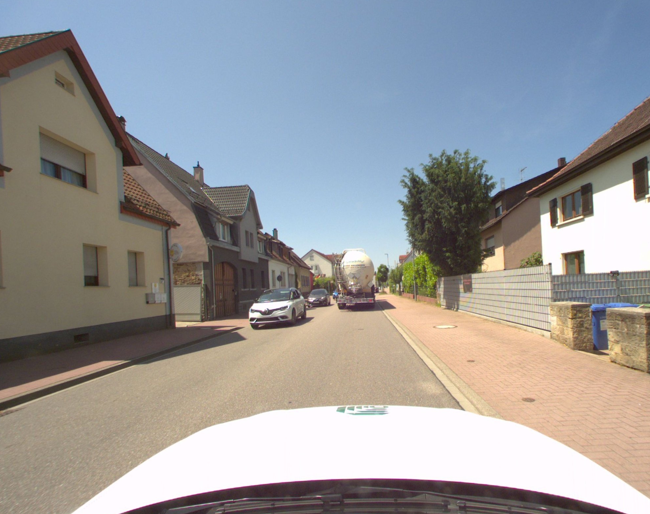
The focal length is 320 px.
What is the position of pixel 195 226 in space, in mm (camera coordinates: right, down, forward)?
(-7152, -1628, 19137)

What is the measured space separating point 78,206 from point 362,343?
9.46m

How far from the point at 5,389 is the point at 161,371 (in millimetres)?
2222

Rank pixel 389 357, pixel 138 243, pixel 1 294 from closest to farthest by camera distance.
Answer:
pixel 389 357 < pixel 1 294 < pixel 138 243

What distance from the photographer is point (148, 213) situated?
1387cm

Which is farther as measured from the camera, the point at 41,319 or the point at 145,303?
the point at 145,303

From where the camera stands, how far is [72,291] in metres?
10.2

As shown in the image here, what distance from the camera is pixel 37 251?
30.5 ft

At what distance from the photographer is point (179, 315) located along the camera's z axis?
1848 cm

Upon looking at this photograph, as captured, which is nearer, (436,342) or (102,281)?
(436,342)

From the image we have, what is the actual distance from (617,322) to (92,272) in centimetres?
1420

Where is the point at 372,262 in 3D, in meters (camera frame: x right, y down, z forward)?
(3.01, 0.39, 19.53)

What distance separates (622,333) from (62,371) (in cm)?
1079

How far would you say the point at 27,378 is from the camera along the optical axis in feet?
21.2

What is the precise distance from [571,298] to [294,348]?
23.9 ft

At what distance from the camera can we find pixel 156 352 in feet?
28.8

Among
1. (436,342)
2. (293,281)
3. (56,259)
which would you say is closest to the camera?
(436,342)

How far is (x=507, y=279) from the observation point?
950 centimetres

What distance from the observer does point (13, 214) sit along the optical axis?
29.0ft

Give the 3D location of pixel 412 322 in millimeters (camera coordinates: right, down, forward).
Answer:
(3438, 2493, 11850)

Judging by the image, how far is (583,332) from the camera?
247 inches

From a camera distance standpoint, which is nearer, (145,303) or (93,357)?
(93,357)

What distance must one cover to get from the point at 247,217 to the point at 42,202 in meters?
15.7
